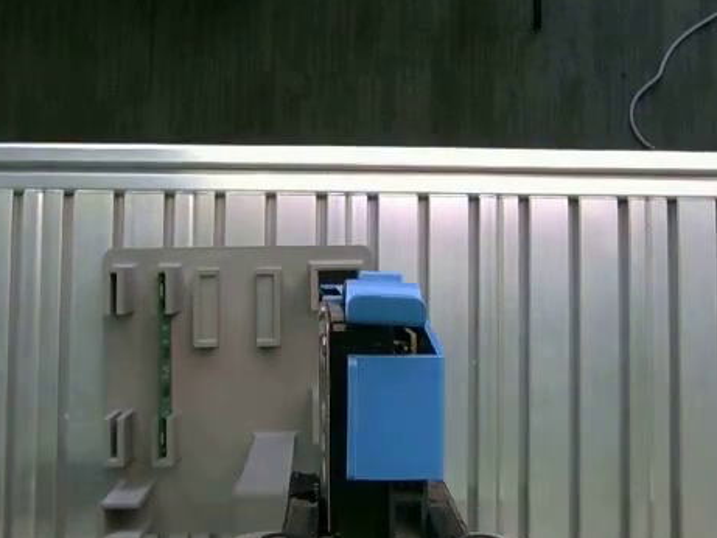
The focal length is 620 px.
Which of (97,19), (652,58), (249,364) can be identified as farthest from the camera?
(652,58)

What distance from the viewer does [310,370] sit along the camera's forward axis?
470 millimetres

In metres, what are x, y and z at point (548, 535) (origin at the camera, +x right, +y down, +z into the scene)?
(0.147, 0.207, 0.492)

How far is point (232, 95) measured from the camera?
126.3 centimetres

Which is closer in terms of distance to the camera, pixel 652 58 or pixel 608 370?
pixel 608 370

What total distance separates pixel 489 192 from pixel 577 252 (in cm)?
8.5

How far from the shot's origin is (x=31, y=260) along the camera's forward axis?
1.524 feet

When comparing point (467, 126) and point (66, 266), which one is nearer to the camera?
point (66, 266)

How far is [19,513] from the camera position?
1.535 ft

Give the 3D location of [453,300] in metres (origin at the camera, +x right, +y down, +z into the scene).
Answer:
(0.074, 0.025, 0.486)

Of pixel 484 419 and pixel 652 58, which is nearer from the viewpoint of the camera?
pixel 484 419

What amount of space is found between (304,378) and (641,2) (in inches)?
49.88

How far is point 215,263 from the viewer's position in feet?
1.521

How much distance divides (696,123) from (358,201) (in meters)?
1.152

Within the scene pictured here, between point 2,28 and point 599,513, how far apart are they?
1386mm

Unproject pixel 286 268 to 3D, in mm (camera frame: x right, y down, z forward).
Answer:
(-55, -1, 468)

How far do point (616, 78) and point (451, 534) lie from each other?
1.396m

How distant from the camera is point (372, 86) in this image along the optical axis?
1282 millimetres

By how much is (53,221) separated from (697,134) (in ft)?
4.345

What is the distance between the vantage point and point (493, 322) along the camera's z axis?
0.488 meters

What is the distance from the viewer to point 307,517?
0.419ft

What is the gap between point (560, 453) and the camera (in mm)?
493

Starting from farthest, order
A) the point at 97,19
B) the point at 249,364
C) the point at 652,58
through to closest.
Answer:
the point at 652,58
the point at 97,19
the point at 249,364
